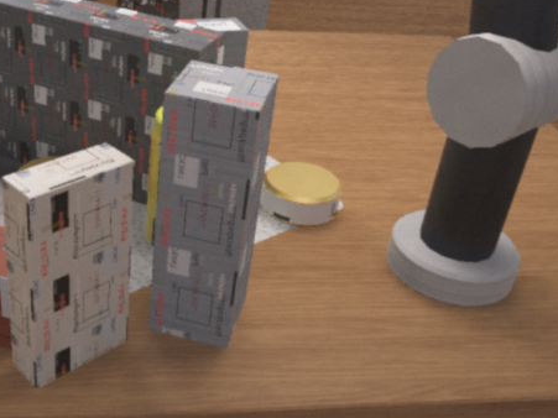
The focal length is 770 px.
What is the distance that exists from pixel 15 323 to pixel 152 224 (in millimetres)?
198

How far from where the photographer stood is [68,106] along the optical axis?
2.560ft

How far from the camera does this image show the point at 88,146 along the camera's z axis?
79.6 centimetres

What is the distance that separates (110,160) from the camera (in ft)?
1.752

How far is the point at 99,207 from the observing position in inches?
20.95

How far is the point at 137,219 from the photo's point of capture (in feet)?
2.567

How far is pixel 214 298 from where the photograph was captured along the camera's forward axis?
2.014 ft

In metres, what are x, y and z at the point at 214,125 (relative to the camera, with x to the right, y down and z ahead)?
(-0.045, -0.058, 0.537)

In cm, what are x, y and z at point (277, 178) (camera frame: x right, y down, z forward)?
(-0.2, -3.2, 82.3)

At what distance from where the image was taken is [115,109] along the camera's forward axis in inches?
30.01

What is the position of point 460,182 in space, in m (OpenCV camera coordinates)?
(0.159, -0.023, 0.703)

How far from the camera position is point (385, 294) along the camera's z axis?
0.736 meters

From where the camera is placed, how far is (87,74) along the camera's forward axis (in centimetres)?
75.4
